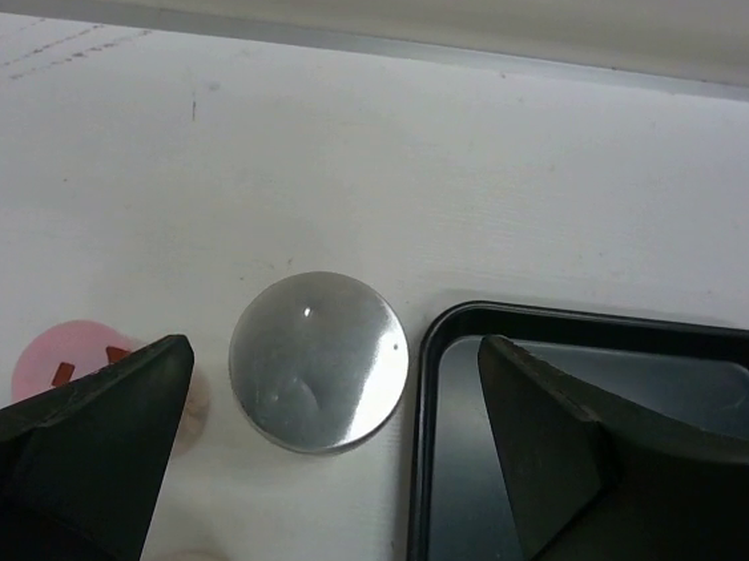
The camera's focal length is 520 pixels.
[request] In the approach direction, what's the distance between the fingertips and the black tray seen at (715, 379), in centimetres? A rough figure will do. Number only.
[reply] 8
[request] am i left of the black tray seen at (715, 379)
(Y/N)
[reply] Y
